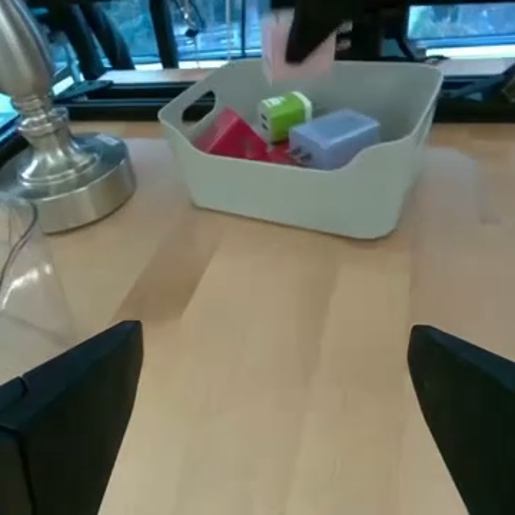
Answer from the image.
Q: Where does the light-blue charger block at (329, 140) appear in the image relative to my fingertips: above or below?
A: Above.
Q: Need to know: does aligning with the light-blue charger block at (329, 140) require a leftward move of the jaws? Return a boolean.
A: False
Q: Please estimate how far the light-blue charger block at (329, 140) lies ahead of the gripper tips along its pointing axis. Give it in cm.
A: 25.6cm.
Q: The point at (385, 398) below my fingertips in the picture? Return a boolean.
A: True.
